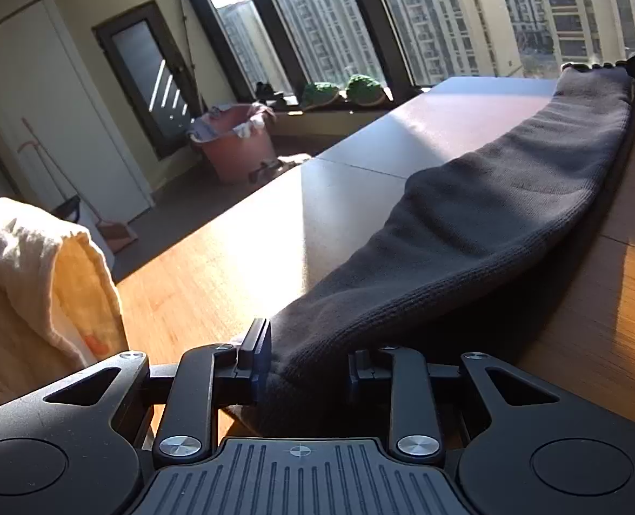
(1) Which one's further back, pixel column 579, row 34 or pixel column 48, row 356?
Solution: pixel column 579, row 34
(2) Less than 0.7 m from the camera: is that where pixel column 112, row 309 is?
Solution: yes
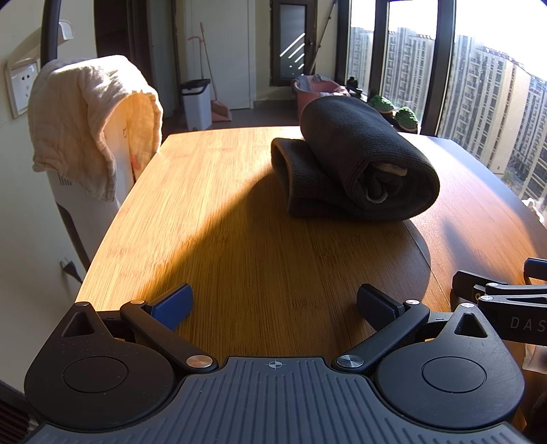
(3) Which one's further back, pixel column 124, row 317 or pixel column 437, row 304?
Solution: pixel column 437, row 304
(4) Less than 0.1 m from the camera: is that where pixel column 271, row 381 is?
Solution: yes
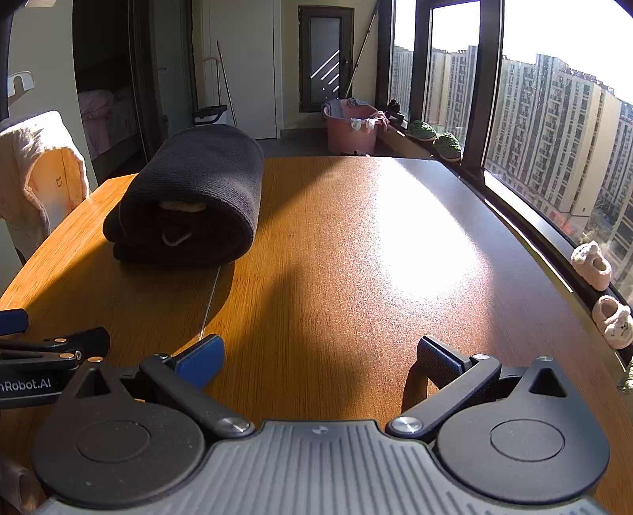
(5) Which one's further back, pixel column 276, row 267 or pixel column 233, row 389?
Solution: pixel column 276, row 267
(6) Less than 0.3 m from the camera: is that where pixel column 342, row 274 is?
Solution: yes
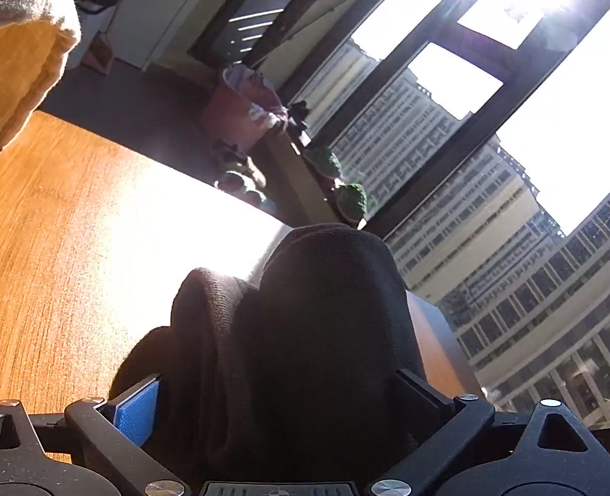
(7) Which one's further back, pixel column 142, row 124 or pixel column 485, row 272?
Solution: pixel column 142, row 124
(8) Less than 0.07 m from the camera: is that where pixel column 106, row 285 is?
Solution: no
